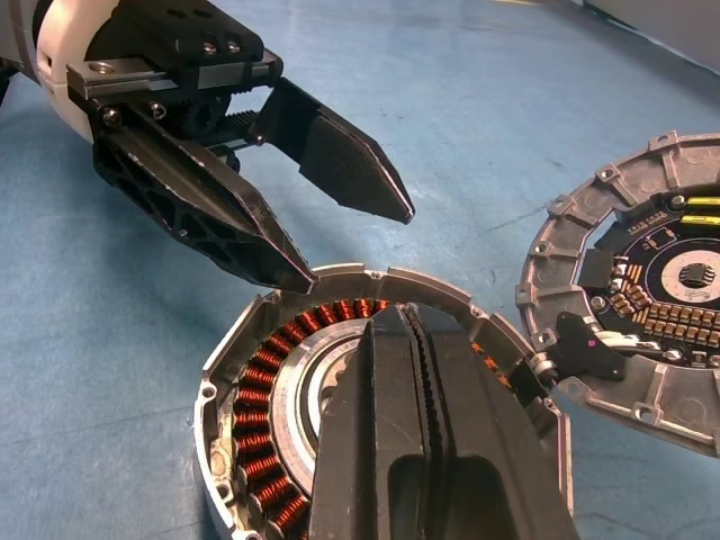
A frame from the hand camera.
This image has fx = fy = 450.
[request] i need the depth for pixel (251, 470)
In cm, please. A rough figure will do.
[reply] 10 cm.
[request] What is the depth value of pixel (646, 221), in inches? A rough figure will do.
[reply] 5 in.
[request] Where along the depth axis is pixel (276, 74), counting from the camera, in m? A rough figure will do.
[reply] 0.17 m.
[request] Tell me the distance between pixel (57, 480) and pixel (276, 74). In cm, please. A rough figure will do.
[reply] 15 cm.
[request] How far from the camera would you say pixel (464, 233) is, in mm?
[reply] 237 mm.
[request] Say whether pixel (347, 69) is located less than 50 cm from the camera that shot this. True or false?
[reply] True.
